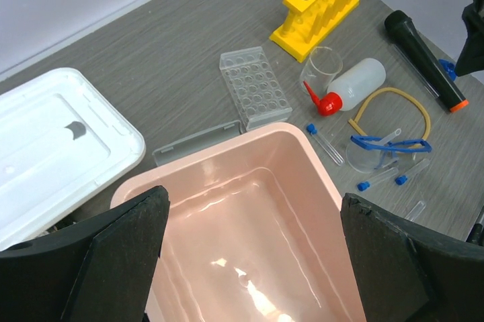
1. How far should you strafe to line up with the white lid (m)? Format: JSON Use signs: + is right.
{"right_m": -0.265}
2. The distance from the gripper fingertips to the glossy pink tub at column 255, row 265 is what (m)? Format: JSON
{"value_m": 0.284}
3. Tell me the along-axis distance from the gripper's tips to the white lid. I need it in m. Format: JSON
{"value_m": 0.185}
